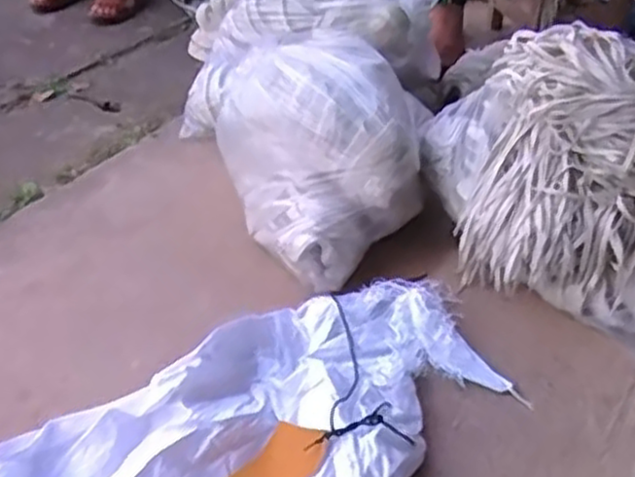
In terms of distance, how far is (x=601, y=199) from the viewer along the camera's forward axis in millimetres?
1132

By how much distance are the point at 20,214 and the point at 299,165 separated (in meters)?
0.586

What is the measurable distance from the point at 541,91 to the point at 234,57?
2.438ft

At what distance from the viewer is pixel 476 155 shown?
123.6 cm

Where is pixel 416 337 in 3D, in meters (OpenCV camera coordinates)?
(0.145, 0.145, 1.106)

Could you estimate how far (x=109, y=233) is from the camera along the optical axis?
138.3 centimetres

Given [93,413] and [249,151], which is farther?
[249,151]

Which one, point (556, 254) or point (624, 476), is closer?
point (624, 476)

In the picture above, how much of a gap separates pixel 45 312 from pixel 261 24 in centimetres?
78.0

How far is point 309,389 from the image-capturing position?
99.8 centimetres

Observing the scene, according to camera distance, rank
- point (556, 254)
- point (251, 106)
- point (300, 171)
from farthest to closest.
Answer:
point (251, 106)
point (300, 171)
point (556, 254)

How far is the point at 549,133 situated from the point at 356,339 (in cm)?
43.8

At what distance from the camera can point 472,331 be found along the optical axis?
1.171 meters

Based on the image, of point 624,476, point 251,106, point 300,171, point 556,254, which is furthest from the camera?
point 251,106

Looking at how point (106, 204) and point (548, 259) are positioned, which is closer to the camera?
point (548, 259)

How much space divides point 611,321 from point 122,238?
837 mm

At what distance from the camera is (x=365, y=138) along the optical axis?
121.1 cm

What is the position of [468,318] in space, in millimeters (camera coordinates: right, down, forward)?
(237, 126, 1188)

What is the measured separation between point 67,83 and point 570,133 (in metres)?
1.395

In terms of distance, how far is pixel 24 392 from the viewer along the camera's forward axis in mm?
1102

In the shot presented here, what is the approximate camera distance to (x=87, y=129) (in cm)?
182.4

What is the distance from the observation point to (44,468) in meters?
0.977

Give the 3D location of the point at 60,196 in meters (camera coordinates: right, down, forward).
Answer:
(-0.518, -0.085, 1.526)
